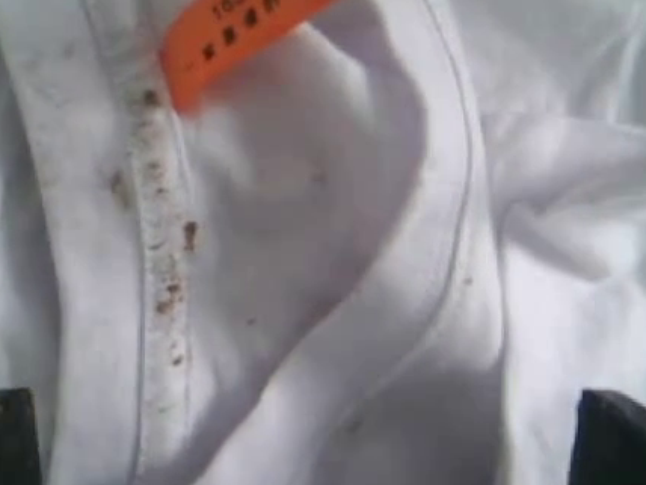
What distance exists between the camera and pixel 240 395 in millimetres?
143

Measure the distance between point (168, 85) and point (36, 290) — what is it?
48 mm

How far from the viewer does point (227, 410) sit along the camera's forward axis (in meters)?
0.141

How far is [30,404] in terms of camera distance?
0.114 metres

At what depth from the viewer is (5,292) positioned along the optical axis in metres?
0.136

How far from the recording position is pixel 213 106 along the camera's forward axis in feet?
0.511

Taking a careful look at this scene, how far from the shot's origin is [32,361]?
0.440ft

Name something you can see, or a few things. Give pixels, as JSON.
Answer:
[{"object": "collar", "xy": [163, 263]}, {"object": "orange tag", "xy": [275, 0]}]

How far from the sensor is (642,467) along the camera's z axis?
0.100 metres

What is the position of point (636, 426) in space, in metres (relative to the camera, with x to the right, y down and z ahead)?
(0.042, 0.025, 0.102)

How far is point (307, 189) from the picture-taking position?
158 mm

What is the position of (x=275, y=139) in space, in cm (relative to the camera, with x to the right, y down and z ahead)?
(-1.0, -2.2, 15.8)

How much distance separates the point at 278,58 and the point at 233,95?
0.041 ft

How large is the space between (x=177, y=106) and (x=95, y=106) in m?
0.016
